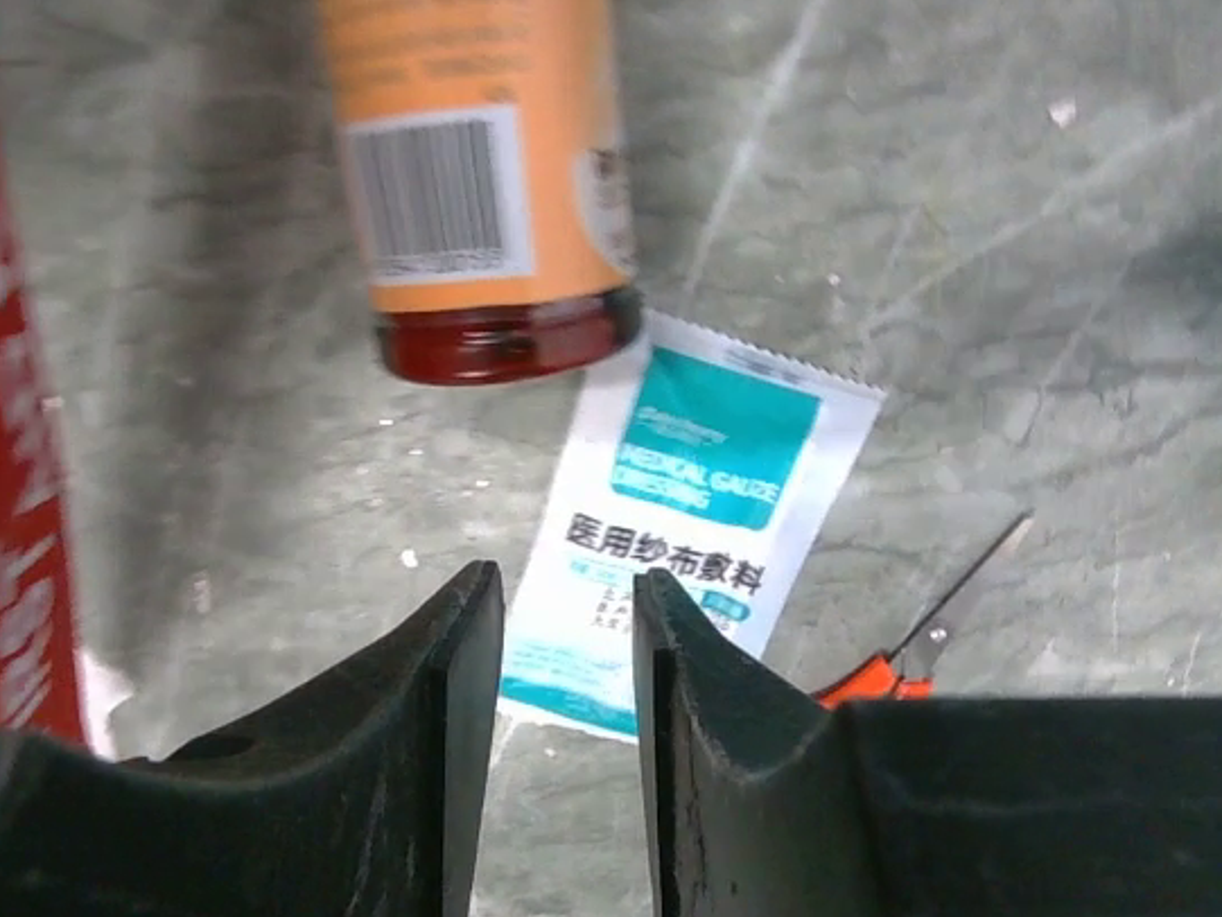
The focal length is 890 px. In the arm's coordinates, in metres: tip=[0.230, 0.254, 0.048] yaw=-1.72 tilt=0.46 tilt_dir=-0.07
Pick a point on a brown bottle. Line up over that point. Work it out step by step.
Brown bottle: pixel (466, 48)
Going straight down, the gripper lands at: (595, 478)
Offset right in the picture ≈ -0.014 m
Offset up in the picture ≈ 0.081 m
Picture right, in the arm's axes = (cos(yaw), sin(yaw)) = (cos(-1.72), sin(-1.72)) = (-0.149, -0.989)
Picture up, in the arm's axes = (-sin(yaw), cos(yaw)) = (0.989, -0.149)
Move = offset right × picture right + offset up × picture up = -0.014 × (-0.149, -0.989) + 0.081 × (0.989, -0.149) = (0.082, 0.002) m
Target = tip + move = (0.230, 0.254) + (0.082, 0.002) = (0.312, 0.256) m
Distance to move = √(0.082² + 0.002²) = 0.082 m
Already lined up (within 0.02 m)? 0.082 ≥ 0.02, so no
